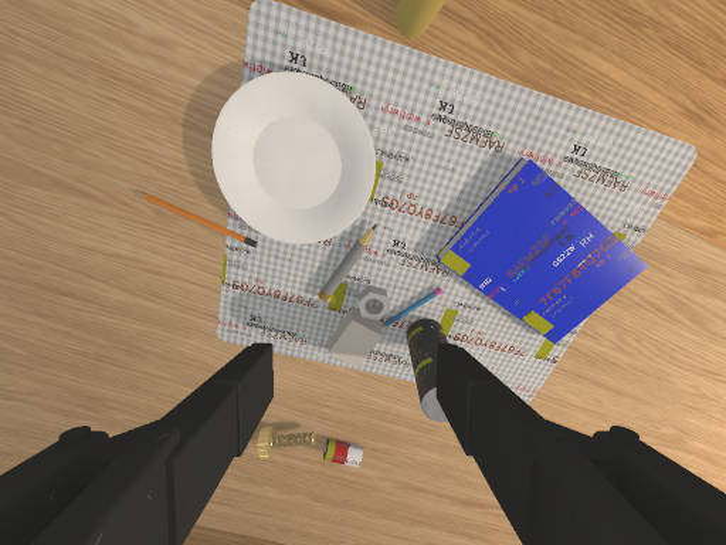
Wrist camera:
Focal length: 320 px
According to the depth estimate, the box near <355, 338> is 42cm from the camera.
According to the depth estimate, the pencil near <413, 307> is 43cm from the camera.
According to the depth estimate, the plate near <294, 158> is 35cm from the camera.
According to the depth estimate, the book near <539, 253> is 38cm from the camera.
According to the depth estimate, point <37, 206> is 38cm from the camera.
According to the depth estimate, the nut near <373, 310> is 43cm from the camera.
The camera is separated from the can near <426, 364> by 36cm.
